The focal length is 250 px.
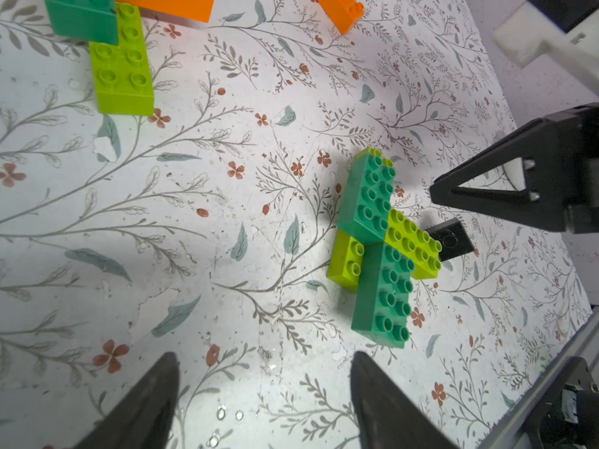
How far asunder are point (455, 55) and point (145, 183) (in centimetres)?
56.4

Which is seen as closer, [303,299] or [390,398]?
[390,398]

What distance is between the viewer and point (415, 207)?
301 mm

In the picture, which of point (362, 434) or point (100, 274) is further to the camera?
point (100, 274)

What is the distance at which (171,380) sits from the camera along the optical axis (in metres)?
0.082

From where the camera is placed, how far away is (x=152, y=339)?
132 mm

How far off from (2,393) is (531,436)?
0.461 m

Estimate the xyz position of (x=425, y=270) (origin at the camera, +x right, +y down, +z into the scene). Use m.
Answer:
(0.101, 0.035, 0.222)

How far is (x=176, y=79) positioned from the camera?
0.176 metres

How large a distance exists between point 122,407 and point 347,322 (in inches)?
6.74

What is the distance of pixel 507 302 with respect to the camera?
365 millimetres

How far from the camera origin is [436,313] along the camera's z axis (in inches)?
10.92

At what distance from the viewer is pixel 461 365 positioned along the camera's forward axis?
0.919 feet

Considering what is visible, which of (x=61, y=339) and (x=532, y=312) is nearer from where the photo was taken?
(x=61, y=339)

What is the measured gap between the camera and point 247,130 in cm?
20.0

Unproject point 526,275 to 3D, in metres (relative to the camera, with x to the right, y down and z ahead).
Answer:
(0.329, 0.071, 0.417)

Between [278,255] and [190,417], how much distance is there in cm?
10.5

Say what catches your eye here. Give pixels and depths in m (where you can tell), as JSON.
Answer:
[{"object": "lone orange brick", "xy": [341, 14]}, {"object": "small black lego", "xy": [449, 243], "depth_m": 0.284}]
